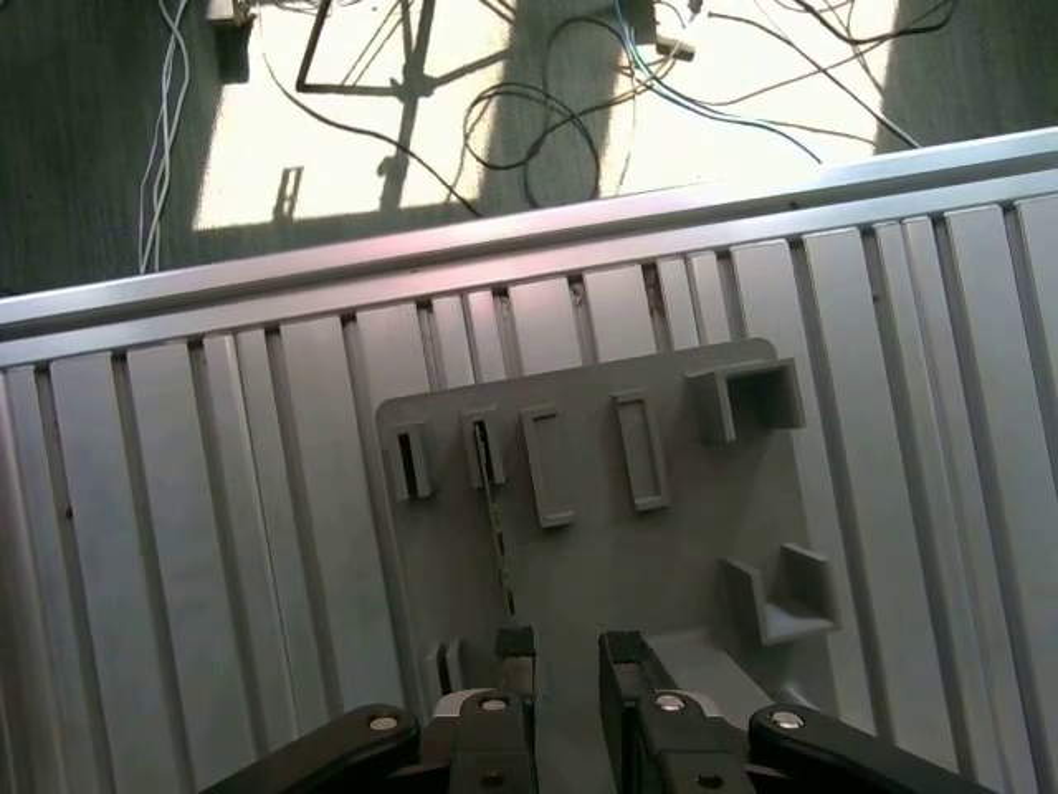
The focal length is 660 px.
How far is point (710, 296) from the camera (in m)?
0.34
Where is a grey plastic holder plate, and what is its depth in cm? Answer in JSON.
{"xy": [622, 500], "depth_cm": 32.9}
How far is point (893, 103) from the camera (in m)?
1.22
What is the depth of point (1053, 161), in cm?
34.9
